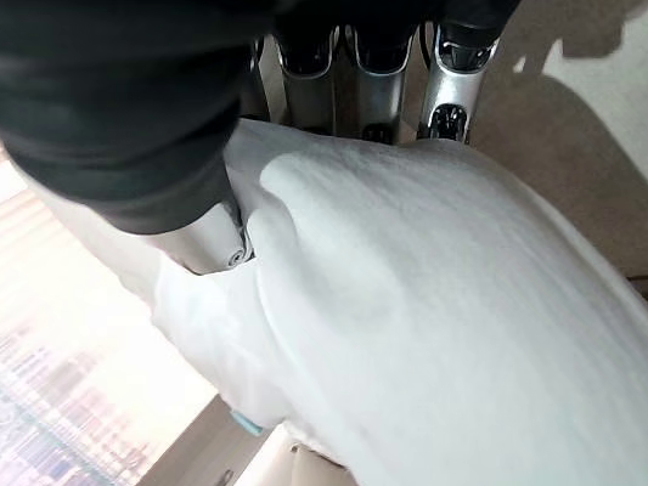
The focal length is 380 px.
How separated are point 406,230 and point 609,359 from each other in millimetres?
48

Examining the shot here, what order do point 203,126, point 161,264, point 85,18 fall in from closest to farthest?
point 85,18
point 203,126
point 161,264

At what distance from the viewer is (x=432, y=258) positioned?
0.266ft

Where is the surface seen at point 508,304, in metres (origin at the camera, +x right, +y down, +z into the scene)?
(0.037, 0.012, 0.078)

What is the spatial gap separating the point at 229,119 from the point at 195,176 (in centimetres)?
1.2

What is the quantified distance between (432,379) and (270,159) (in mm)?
58

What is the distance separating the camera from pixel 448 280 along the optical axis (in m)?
0.080

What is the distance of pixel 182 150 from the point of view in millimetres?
66

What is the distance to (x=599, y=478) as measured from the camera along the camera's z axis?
7.0cm

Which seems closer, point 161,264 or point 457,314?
point 457,314

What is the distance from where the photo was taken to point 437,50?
10.6 centimetres

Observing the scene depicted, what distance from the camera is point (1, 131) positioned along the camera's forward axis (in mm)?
53

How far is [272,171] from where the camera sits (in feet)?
0.278

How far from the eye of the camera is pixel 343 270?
0.081m

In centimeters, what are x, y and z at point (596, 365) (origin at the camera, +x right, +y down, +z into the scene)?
(5.4, 2.4, 7.6)

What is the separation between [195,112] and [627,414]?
0.095 metres

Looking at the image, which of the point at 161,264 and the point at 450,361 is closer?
the point at 450,361

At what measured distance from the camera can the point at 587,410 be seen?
0.073 m

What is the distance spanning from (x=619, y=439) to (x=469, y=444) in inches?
1.08

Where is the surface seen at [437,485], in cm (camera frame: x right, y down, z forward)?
(2.3, 4.8, 7.6)

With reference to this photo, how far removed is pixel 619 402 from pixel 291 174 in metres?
0.079

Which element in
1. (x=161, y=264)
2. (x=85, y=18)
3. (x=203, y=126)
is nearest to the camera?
(x=85, y=18)
